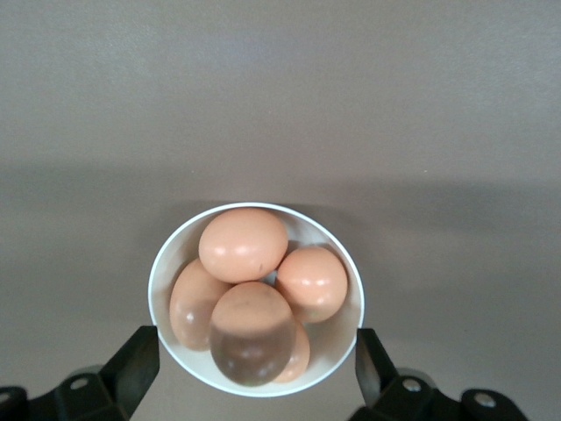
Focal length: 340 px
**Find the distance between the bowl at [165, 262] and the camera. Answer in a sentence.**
Looking through the camera, the bowl at [165, 262] is about 196 millimeters away.

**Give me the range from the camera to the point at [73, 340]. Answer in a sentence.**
Along the camera's viewing axis, the point at [73, 340] is 254 millimeters out.

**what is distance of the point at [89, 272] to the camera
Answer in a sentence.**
The point at [89, 272] has a depth from the camera of 238 millimeters.

